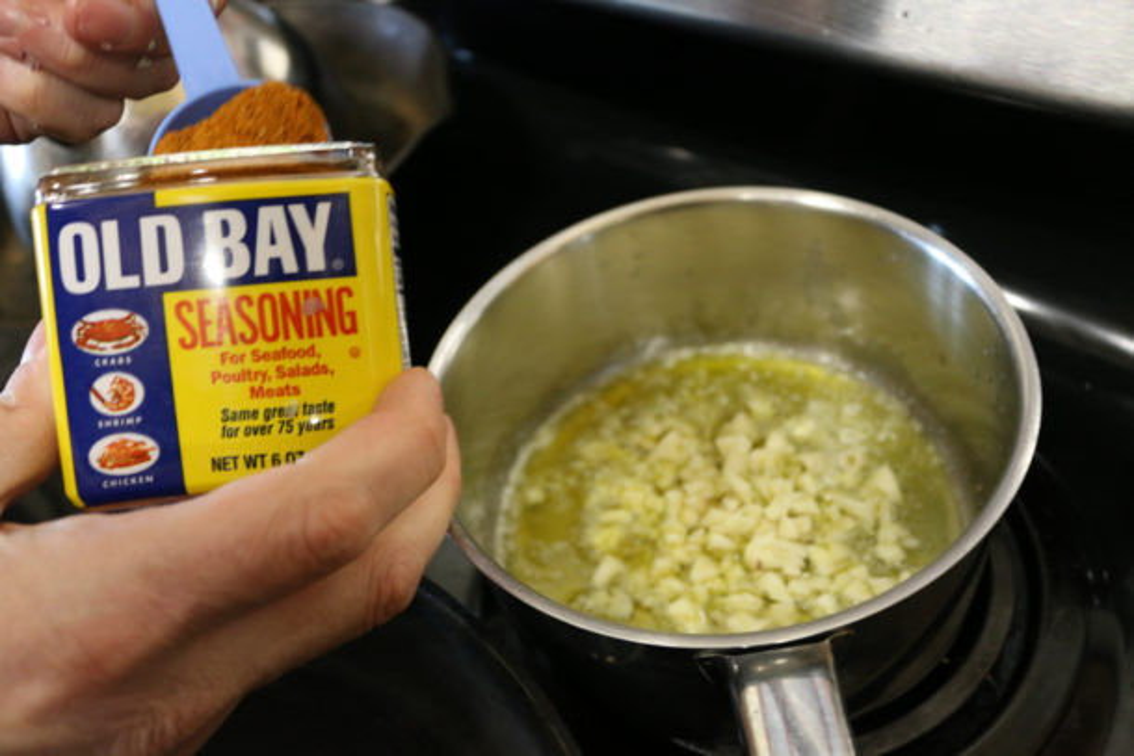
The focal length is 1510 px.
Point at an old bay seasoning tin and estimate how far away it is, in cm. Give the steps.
Position in the image: (214, 311)
Opposite edges: (58, 418), (389, 192)
Apparent size = sqrt((389 - 58)^2 + (418 - 192)^2) = 401 px
Physical size: about 9.3 cm
Distance from the camera = focal length * physical size / apparent size = 1510 * 9.3 / 401 = 35.0 cm
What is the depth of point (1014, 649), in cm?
46.0
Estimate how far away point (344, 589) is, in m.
0.368
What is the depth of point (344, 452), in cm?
33.6
